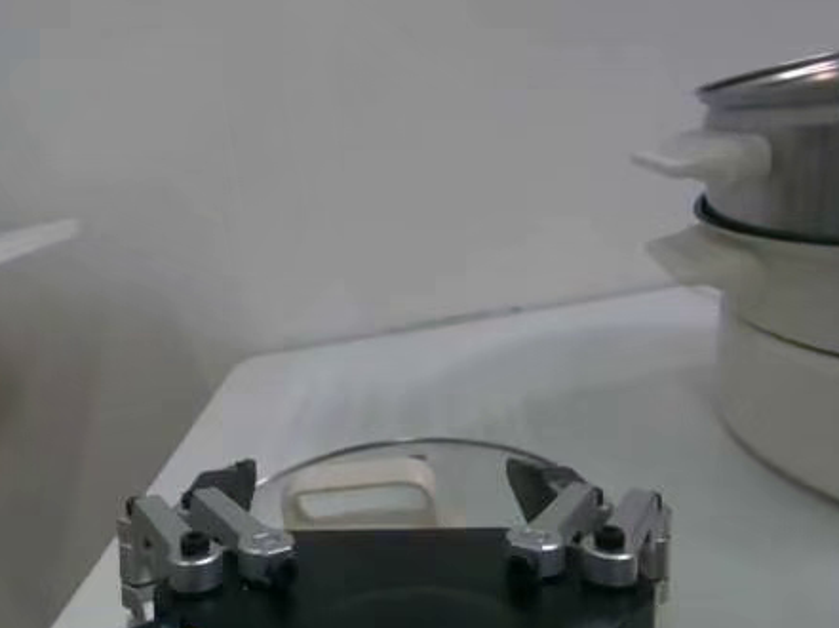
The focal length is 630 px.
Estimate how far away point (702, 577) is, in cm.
30.6
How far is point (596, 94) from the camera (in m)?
0.64
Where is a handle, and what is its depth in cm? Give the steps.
Location: (721, 158)
Edge pixels: (632, 158), (769, 158)
Span in pixels = 769 - 632 = 137 px
Real span ≈ 7.4 cm
Distance from the camera = focal length × real span / span in pixels = 630 × 7.4 / 137 = 34.0 cm
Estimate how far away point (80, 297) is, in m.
0.77
